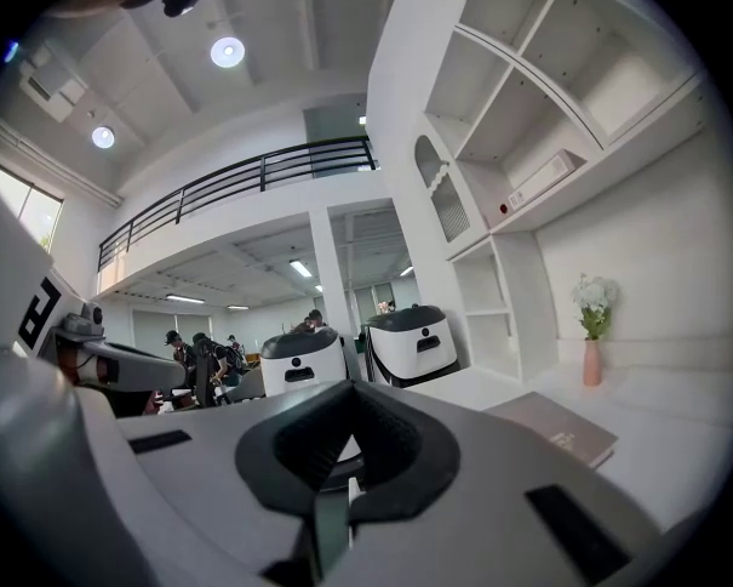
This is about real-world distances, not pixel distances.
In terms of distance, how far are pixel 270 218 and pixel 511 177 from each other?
2.17m

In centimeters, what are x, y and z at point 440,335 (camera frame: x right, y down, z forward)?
(48.3, 27.1, 113.9)

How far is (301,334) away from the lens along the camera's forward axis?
3.457 feet

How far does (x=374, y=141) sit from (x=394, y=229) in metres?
1.67

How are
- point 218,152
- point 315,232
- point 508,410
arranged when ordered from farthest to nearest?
point 218,152, point 315,232, point 508,410

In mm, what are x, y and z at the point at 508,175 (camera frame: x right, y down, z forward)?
(593, -488, 580)

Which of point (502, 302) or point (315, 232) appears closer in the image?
point (502, 302)

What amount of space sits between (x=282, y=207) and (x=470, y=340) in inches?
86.07

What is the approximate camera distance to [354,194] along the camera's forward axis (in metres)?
2.00

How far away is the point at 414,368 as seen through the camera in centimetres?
105.7

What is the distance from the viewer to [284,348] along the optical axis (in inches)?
38.67

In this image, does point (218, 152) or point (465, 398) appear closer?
point (465, 398)

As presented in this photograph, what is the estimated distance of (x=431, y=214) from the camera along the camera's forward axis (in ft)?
2.75

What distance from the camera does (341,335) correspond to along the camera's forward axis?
1766 millimetres

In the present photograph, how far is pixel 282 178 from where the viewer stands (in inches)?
85.51

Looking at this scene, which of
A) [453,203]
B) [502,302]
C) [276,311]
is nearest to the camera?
[453,203]

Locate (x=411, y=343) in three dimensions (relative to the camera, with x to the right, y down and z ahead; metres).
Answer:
(0.274, 0.305, 1.081)

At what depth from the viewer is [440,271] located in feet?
4.52

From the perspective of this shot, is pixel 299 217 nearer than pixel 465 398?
No

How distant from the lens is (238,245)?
258.7 cm

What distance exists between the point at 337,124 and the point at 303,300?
4900 mm

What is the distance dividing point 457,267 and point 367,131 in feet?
8.78

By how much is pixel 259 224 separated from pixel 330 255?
3.083ft
